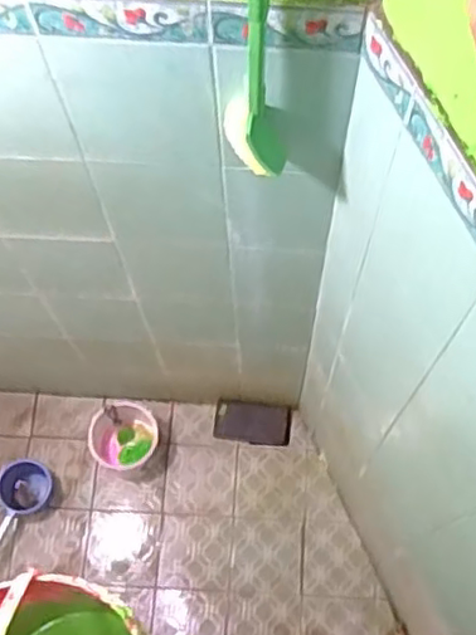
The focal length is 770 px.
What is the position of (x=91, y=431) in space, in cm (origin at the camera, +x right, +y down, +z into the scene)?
(-43.2, 34.0, 230.1)

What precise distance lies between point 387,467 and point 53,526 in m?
1.156

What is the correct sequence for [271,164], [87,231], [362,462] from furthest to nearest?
[362,462] → [87,231] → [271,164]

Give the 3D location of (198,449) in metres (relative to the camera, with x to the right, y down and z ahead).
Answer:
(-0.120, 0.405, 2.358)

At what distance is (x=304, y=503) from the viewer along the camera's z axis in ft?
7.522

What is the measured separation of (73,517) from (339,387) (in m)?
0.985

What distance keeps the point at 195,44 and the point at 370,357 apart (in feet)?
2.309

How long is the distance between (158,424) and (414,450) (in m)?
1.115

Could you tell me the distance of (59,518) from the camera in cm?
230.2

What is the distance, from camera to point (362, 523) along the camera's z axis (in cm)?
217.3

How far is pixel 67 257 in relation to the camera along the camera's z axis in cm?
159.9

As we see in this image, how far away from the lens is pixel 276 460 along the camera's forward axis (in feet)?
7.671

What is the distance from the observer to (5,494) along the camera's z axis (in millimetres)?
2237

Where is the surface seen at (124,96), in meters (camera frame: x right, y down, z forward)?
(-0.152, -0.297, 1.055)

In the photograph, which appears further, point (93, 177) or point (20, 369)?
point (20, 369)

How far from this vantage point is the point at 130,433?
2333 millimetres

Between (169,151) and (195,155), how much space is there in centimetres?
4.0

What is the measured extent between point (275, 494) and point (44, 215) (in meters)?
1.245

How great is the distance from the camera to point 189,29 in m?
0.915

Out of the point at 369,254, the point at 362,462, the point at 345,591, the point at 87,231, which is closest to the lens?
the point at 369,254

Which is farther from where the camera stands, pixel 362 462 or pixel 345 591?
pixel 345 591

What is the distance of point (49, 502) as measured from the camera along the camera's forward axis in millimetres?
2285

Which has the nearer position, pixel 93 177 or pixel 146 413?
pixel 93 177
